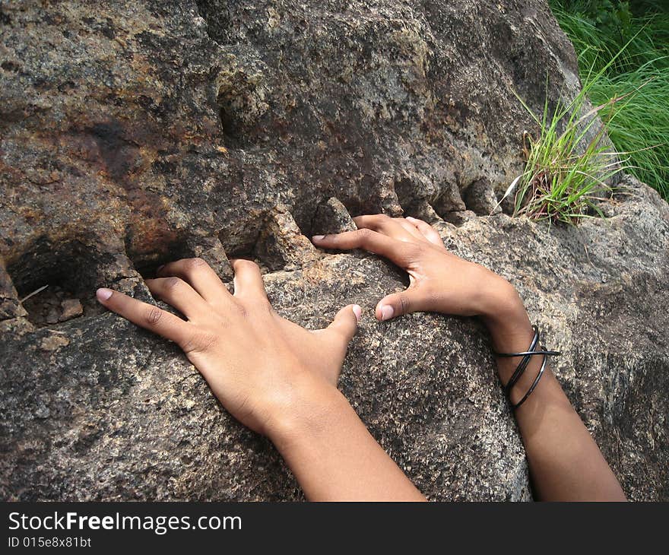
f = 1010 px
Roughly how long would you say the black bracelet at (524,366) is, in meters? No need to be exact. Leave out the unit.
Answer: 0.06
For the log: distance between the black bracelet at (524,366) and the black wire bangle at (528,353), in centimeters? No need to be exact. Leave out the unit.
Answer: 1
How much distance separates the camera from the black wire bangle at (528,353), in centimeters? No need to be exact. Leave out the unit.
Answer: 77
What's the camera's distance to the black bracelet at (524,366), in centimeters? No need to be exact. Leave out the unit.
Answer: 77
